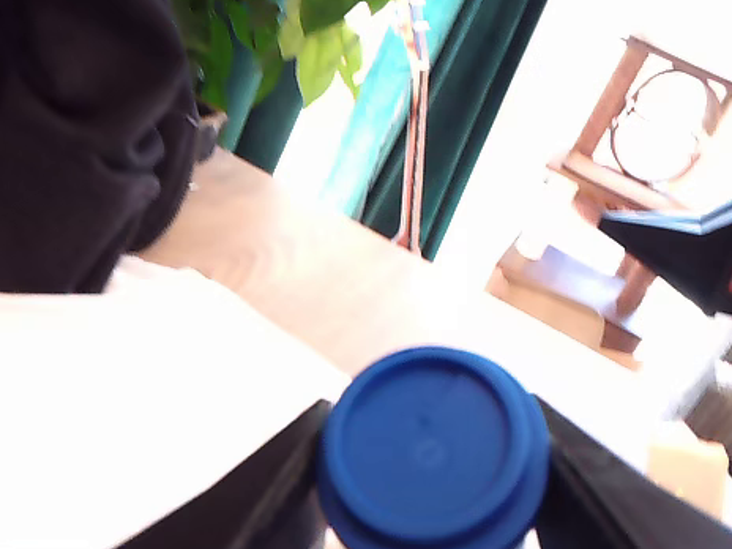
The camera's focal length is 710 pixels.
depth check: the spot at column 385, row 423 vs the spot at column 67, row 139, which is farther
the spot at column 67, row 139
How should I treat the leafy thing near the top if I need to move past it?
Go around it gently so the leaves don't get bent or torn.
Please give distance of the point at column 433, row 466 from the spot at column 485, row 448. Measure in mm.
approx. 8 mm
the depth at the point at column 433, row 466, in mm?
approx. 103 mm
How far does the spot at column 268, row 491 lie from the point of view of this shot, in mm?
approx. 97 mm
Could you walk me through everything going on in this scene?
A round blue object sits at the bottom of the view between dark gripper fingers, above a pale, brightly lit surface. Behind it are green leaves, teal curtain-like fabric and a wooden piece of furniture with a circular decoration. Dark fabric fills the upper left, and much of the picture is overexposed.
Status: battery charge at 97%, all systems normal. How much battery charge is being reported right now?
The battery charge is reported as 97%.
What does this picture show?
It shows a tilted, overexposed indoor view with a round blue object in front of a pale surface, with leaves, teal fabric and wooden furniture beyond.
